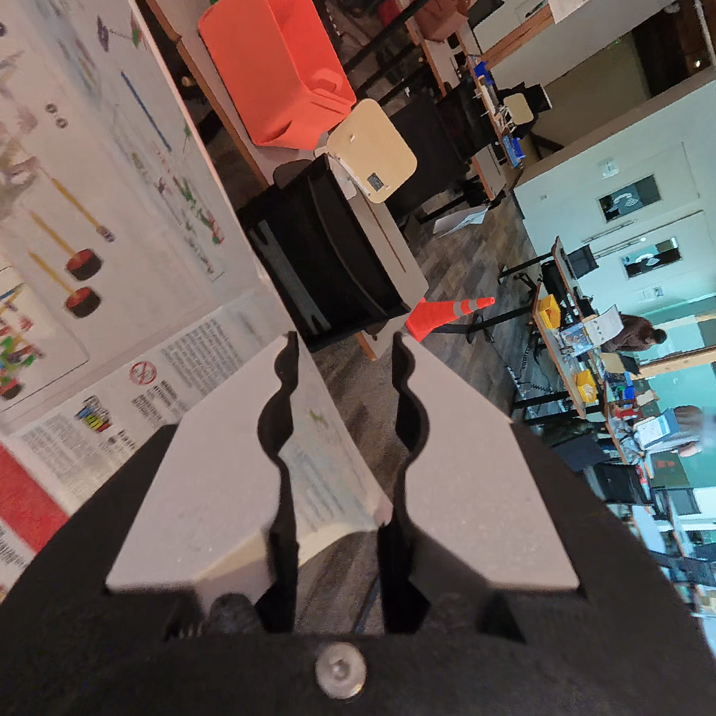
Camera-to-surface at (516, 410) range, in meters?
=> 4.72 meters
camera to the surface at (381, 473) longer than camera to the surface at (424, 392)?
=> yes
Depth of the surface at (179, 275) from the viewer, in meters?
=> 0.26 meters
